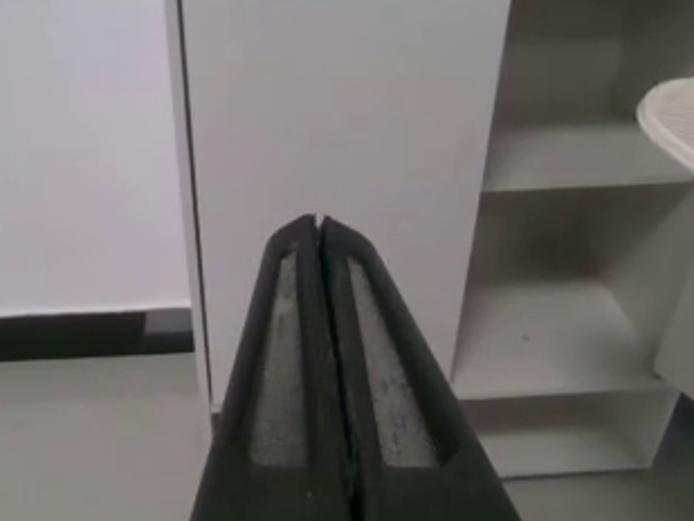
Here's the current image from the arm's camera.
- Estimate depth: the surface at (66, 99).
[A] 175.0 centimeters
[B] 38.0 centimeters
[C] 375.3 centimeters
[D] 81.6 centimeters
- [D]
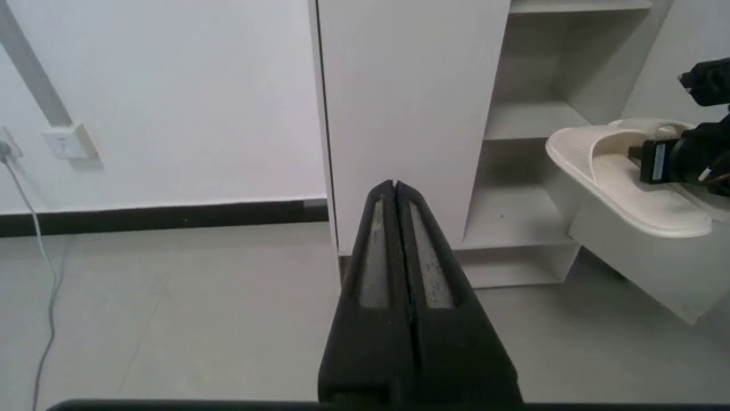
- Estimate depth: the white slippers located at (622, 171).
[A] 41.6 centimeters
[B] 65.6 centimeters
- [A]
